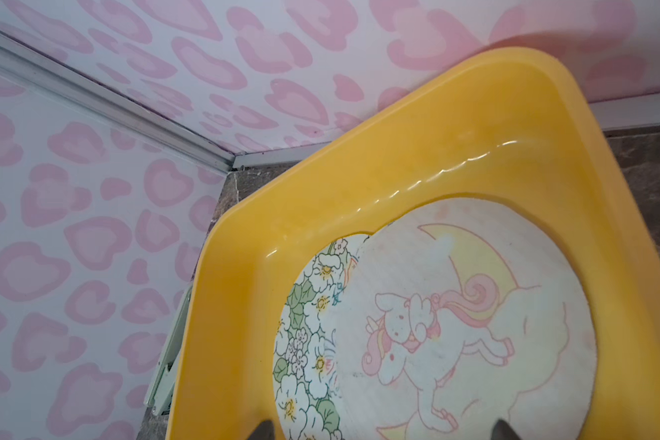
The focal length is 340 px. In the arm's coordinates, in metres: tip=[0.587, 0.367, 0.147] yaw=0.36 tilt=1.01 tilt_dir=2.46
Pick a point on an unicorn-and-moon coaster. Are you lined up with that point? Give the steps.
Unicorn-and-moon coaster: pixel (463, 341)
Where the gripper would land if lowered straight down: (518, 375)
Error right in the picture ≈ -0.033 m
Error up in the picture ≈ 0.015 m
Picture right, in the arm's axes = (cos(yaw), sin(yaw)) = (cos(0.36), sin(0.36)) = (0.936, 0.352)
Picture up, in the arm's axes = (-sin(yaw), cos(yaw)) = (-0.352, 0.936)
Move = error right × picture right + error up × picture up = -0.033 × (0.936, 0.352) + 0.015 × (-0.352, 0.936) = (-0.036, 0.002) m
Target = tip + move = (0.587, 0.367) + (-0.036, 0.002) = (0.551, 0.369) m
Distance to move = √((-0.036)² + 0.002²) = 0.036 m
Lined up (within 0.02 m)? 0.036 ≥ 0.02, so no
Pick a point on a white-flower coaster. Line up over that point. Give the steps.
White-flower coaster: pixel (309, 366)
Where the gripper would land if lowered straight down: (518, 375)
Error right in the picture ≈ -0.178 m
Error up in the picture ≈ -0.004 m
Picture right, in the arm's axes = (cos(yaw), sin(yaw)) = (cos(0.36), sin(0.36)) = (0.936, 0.352)
Picture up, in the arm's axes = (-sin(yaw), cos(yaw)) = (-0.352, 0.936)
Move = error right × picture right + error up × picture up = -0.178 × (0.936, 0.352) + (-0.004) × (-0.352, 0.936) = (-0.165, -0.066) m
Target = tip + move = (0.587, 0.367) + (-0.165, -0.066) = (0.422, 0.301) m
Distance to move = √((-0.165)² + (-0.066)²) = 0.178 m
Lined up already (within 0.02 m)? 0.178 ≥ 0.02, so no
